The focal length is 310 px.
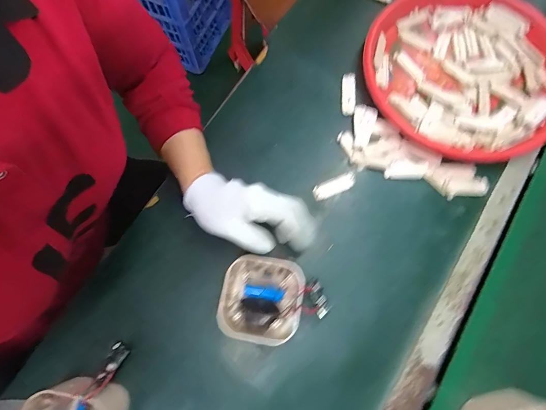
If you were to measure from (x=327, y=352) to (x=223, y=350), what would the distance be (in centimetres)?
13.1

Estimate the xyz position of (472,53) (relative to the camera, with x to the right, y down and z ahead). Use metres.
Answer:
(0.317, -0.241, 0.498)

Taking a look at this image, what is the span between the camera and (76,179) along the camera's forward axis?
26.0 centimetres

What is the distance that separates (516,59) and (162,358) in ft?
2.196

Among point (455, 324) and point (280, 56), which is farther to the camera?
point (280, 56)

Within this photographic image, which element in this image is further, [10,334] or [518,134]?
[518,134]

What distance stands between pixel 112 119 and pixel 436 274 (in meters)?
0.398

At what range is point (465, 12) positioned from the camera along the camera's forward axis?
0.515 meters

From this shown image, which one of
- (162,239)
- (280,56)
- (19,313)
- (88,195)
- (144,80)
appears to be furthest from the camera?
(280,56)

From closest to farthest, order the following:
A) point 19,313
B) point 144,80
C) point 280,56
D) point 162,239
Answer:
point 19,313 → point 144,80 → point 162,239 → point 280,56

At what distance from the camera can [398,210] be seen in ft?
1.400

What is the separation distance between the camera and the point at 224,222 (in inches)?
13.38

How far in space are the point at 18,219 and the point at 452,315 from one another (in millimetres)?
473

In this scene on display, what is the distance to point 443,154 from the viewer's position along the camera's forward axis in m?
0.435

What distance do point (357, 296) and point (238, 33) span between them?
1.100 metres

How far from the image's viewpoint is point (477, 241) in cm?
41.8

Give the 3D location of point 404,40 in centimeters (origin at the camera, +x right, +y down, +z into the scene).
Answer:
(21.6, -27.0, 51.3)

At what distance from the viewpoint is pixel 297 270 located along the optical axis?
0.360 m

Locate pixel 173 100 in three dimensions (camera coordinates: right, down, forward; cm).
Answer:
(-12.6, -13.2, 39.7)

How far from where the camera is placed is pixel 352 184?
17.50 inches

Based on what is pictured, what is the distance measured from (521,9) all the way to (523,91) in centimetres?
13.9

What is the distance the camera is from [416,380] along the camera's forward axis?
1.243 ft

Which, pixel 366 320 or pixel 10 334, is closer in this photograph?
pixel 10 334
